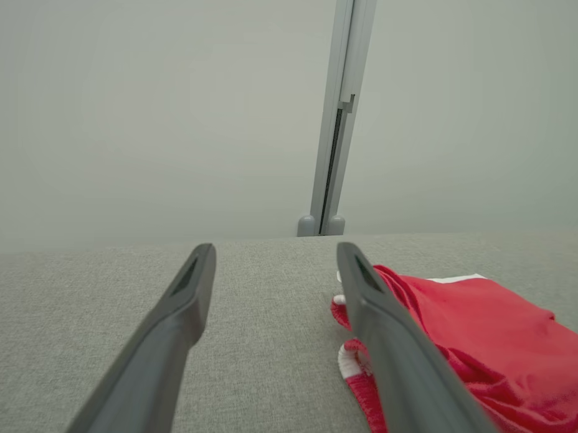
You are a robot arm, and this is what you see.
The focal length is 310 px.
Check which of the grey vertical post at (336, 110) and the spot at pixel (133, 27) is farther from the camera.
the grey vertical post at (336, 110)
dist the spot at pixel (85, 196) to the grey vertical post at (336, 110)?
approximately 53.3 cm
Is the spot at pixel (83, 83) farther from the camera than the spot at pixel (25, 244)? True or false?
false
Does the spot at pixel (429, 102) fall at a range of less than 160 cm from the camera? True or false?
true
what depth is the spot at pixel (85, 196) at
approximately 60.2 cm
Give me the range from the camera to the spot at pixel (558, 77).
approximately 66.6 cm
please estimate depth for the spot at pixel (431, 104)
approximately 64.7 cm
